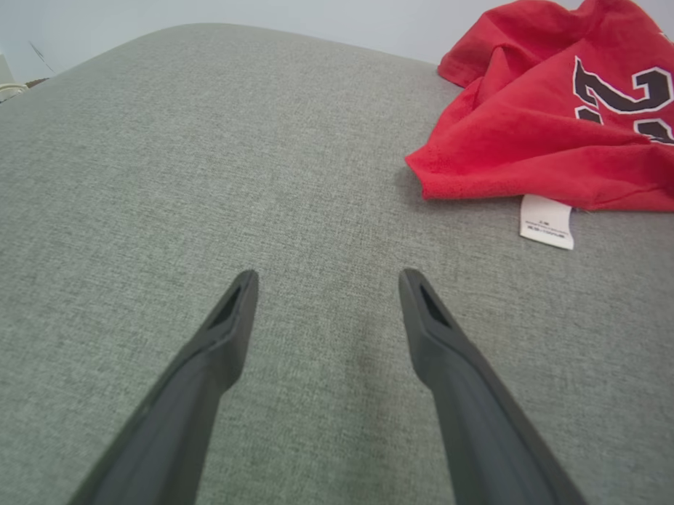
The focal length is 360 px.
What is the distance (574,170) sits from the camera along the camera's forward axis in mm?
186

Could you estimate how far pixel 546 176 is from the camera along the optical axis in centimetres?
17.9

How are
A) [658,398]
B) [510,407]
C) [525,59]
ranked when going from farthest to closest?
1. [525,59]
2. [658,398]
3. [510,407]

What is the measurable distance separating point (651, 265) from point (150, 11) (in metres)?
0.680

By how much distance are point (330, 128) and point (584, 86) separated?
0.207 m

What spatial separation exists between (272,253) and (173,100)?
0.144 meters

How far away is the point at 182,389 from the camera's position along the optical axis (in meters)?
0.067

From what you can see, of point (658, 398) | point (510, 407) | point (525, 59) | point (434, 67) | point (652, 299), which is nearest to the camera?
point (510, 407)

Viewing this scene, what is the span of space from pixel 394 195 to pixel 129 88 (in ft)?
0.637

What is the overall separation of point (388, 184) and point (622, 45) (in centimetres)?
25.5

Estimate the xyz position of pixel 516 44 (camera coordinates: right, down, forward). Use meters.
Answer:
(0.145, -0.169, 0.293)

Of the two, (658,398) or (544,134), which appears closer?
(658,398)

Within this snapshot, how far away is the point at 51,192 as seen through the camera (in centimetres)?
15.9

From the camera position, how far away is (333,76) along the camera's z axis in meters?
0.276

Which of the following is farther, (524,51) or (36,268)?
(524,51)

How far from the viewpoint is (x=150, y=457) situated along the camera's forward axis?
2.21 inches

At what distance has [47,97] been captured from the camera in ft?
0.729

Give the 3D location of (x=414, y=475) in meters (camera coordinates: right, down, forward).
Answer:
(0.024, 0.070, 0.106)

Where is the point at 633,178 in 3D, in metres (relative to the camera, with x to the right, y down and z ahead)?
(0.165, -0.041, 0.198)

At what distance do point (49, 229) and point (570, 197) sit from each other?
0.243 meters

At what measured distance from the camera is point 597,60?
28.7 cm

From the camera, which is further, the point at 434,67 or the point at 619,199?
the point at 434,67

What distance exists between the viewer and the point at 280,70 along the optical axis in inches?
10.72
